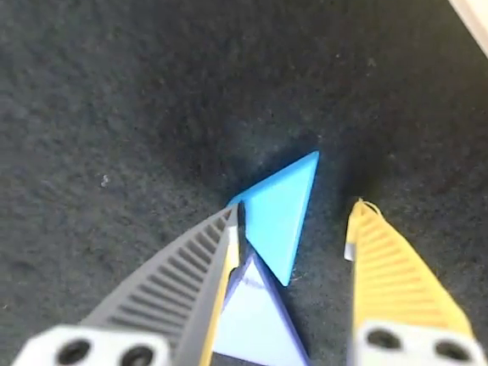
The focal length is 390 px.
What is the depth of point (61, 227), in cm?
12.0
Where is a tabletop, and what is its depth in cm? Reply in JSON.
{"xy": [127, 59], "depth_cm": 9.9}
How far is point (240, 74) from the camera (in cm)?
10.1
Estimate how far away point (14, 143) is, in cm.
10.8
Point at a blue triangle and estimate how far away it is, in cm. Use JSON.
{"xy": [276, 214], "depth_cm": 11.3}
